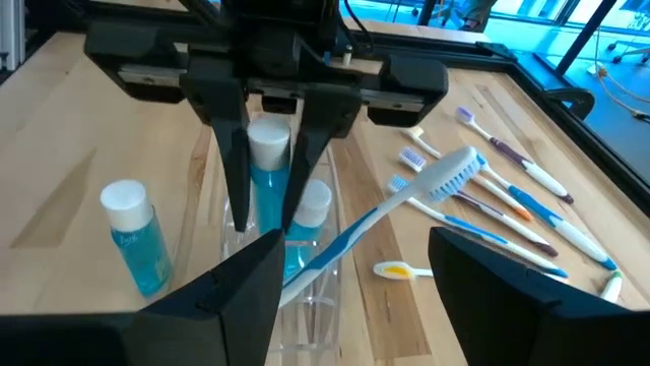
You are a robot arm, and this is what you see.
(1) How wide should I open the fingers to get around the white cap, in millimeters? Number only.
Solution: 20
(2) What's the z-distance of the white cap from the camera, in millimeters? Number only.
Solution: 164
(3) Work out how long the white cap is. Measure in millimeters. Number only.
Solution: 28
